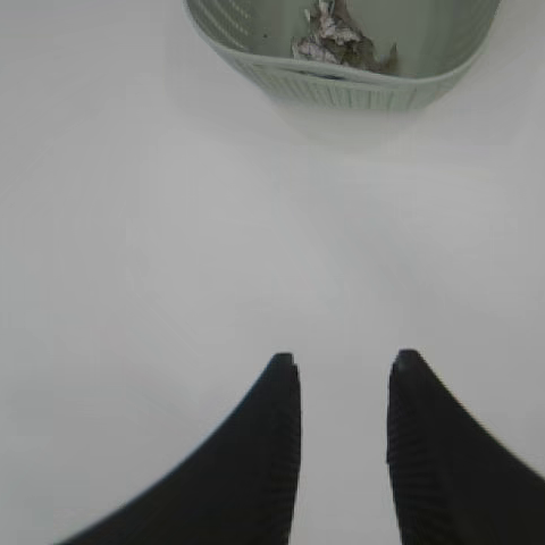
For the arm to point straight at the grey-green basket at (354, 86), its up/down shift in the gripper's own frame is 3 centimeters up.
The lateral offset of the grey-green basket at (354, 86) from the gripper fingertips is 1 centimeter right.
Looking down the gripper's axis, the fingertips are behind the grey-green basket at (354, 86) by 18 centimeters.
